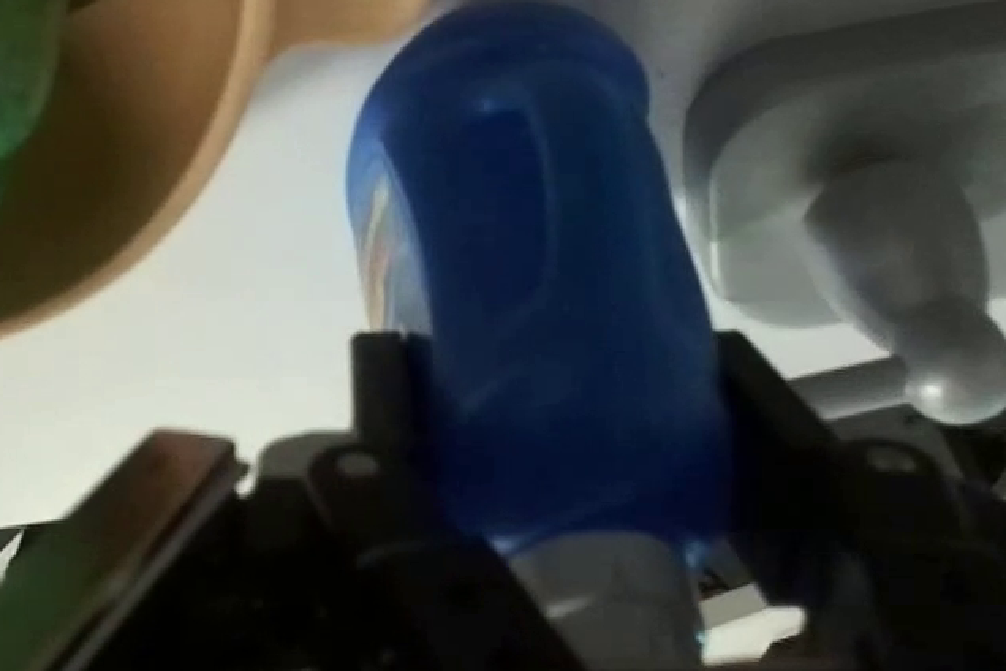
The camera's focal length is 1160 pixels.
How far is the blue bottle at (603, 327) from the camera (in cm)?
15.5
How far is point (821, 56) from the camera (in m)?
0.199
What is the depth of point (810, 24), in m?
0.204
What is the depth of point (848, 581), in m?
0.108
